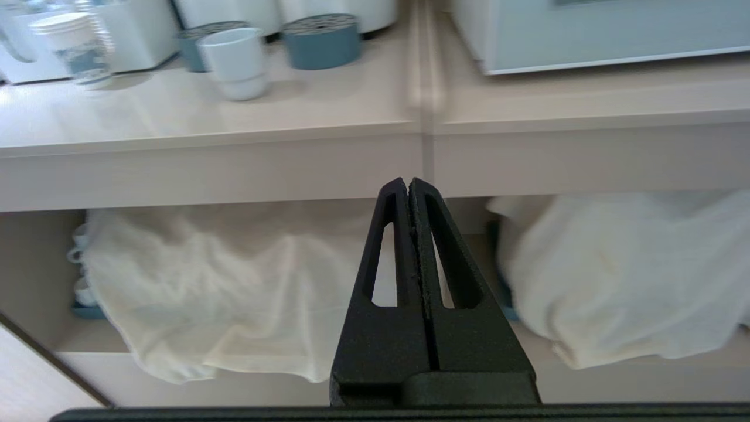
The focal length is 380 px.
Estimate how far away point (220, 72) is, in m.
0.469
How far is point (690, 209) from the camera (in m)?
0.569
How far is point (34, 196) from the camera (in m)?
0.518
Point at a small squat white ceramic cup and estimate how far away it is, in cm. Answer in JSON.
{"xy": [232, 48], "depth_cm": 45.2}
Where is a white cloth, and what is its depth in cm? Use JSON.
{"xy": [626, 262], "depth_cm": 62.3}
